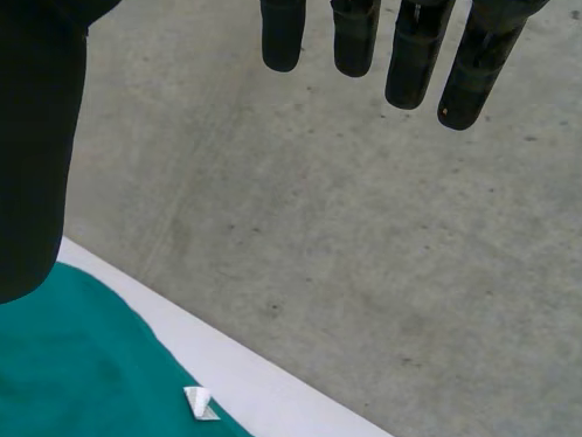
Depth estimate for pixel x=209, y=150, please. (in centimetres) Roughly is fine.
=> 69 centimetres
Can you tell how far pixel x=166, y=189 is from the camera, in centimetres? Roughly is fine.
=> 71 centimetres
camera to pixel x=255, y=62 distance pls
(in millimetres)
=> 663 millimetres
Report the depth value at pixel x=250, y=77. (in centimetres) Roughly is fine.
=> 67 centimetres
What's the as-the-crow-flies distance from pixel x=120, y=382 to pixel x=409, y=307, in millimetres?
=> 390 millimetres
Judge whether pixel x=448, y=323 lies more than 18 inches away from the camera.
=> yep
